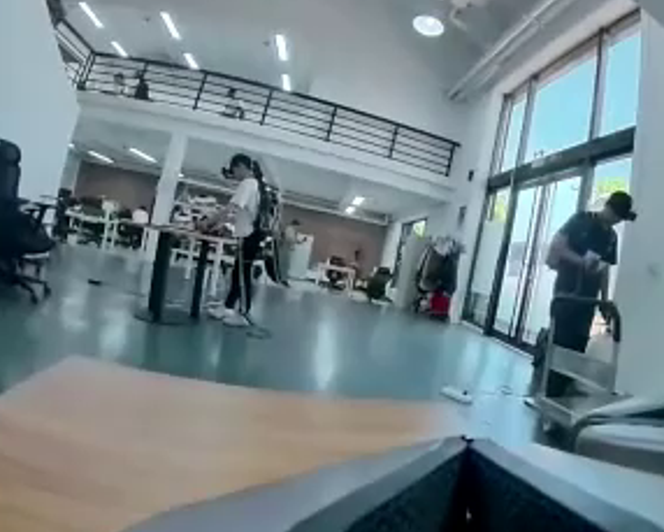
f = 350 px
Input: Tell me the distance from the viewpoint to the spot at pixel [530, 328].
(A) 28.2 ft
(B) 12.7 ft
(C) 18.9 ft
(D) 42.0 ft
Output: B
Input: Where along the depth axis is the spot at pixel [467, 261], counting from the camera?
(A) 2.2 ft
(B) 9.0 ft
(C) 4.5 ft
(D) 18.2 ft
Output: D
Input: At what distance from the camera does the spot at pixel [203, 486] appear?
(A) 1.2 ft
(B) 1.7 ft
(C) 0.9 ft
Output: B
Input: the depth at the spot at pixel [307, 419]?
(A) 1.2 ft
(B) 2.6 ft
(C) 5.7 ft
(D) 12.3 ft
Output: B
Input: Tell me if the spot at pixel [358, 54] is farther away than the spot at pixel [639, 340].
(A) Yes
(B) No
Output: A
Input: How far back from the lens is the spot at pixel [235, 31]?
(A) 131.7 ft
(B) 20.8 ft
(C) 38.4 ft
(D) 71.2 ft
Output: B
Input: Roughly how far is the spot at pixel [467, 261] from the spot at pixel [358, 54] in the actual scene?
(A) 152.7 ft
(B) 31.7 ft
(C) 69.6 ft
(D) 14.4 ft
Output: D
